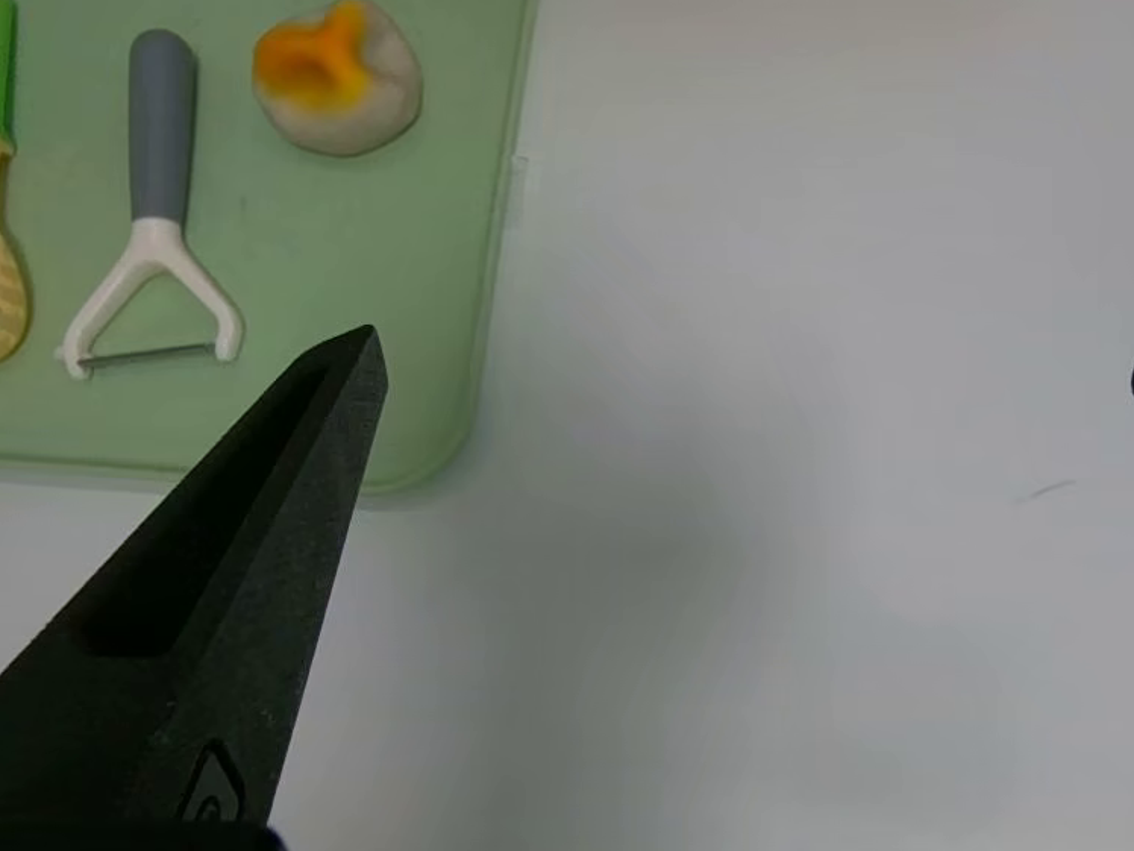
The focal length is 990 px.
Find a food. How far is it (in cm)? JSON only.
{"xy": [337, 72], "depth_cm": 35.2}
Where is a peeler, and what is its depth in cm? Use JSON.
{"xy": [155, 254], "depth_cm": 36.7}
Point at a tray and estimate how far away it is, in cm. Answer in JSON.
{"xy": [343, 243], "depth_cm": 37.7}
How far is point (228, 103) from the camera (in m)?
0.400
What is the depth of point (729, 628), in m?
0.325
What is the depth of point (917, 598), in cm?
32.3
